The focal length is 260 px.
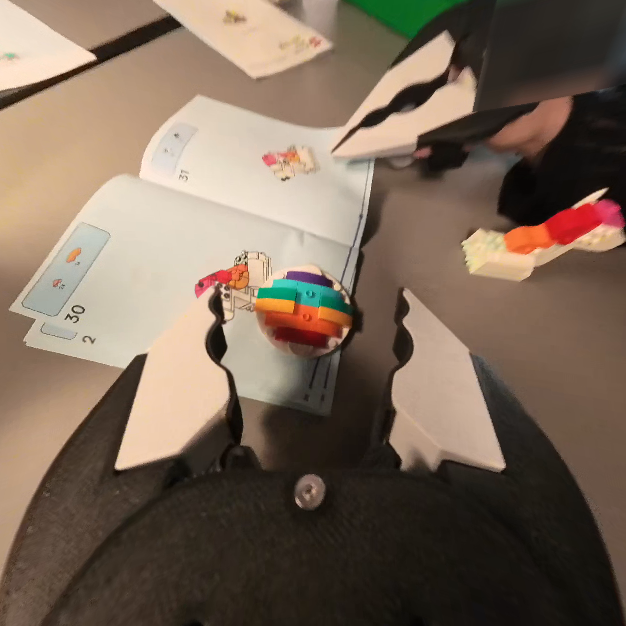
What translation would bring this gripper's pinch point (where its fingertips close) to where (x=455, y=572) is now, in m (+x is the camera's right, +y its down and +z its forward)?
(0.022, 0.056, -0.111)

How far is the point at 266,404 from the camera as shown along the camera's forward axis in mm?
152

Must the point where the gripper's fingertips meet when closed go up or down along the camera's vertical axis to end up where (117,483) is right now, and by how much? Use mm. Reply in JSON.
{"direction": "down", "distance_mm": 51}

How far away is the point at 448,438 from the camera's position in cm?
6.4

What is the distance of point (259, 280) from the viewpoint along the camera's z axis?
0.577ft

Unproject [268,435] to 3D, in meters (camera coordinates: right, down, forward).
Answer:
(-0.025, 0.068, 0.146)

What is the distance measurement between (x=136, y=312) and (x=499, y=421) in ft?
0.589

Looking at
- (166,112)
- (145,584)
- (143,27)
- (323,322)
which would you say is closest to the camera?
(145,584)

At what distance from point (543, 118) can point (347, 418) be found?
0.267 meters

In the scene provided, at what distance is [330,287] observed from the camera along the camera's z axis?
0.181 m

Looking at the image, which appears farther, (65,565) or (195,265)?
(195,265)

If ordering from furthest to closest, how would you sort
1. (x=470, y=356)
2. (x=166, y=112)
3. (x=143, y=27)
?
(x=143, y=27), (x=166, y=112), (x=470, y=356)

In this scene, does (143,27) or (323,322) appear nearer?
(323,322)

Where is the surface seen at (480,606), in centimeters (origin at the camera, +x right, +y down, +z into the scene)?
(2.4, 4.2, 3.8)

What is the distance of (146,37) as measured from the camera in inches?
10.49

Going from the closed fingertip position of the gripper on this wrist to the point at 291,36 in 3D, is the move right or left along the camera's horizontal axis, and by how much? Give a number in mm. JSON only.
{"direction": "left", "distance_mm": 26}

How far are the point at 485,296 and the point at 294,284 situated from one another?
158mm

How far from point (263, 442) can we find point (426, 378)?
0.339 ft

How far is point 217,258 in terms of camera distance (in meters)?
0.176

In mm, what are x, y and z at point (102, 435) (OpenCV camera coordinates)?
(-51, 30, 63)

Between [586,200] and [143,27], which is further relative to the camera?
[143,27]

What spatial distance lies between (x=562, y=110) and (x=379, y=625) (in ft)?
1.042

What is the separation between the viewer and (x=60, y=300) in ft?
0.498

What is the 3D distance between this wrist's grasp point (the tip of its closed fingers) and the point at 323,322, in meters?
0.026

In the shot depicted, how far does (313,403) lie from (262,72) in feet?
1.099

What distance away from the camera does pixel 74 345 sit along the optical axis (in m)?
0.145

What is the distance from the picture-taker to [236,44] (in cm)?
28.8
